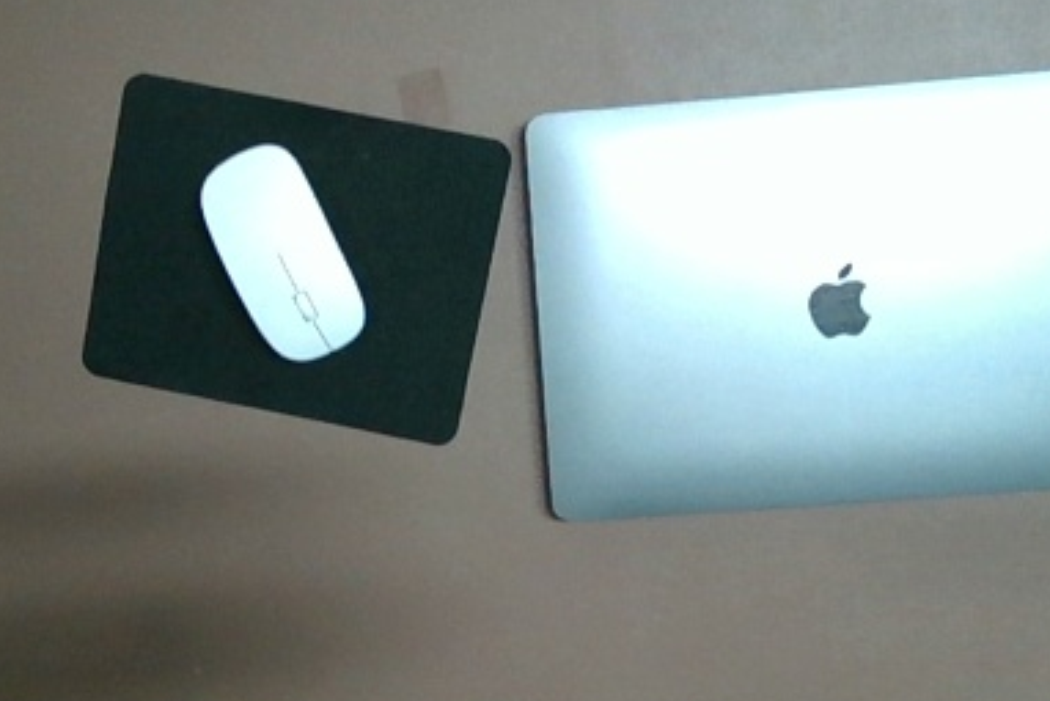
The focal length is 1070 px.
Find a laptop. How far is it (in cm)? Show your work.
Position in the image: (847, 295)
Edge pixels: (829, 92), (858, 497)
Size in the image = √((858 - 829)² + (497 - 92)²) = 406 px
Real size ≈ 20.7 cm
Depth = focal length · real size / size in the image = 1070 · 20.7 / 406 = 54.6 cm
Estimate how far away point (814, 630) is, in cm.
56.8
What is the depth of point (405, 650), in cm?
58.4
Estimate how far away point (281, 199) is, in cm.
54.1
